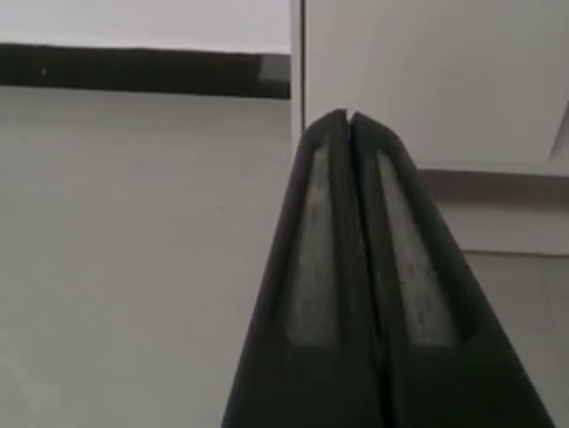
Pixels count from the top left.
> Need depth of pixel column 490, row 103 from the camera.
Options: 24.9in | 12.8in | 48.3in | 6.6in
24.9in
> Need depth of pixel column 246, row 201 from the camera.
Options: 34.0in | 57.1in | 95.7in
34.0in
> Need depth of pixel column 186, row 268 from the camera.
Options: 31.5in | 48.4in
31.5in
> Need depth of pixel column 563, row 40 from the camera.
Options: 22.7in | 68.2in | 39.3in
22.7in
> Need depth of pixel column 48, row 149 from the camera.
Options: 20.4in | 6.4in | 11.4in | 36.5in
36.5in
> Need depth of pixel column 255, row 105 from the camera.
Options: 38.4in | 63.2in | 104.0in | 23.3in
38.4in
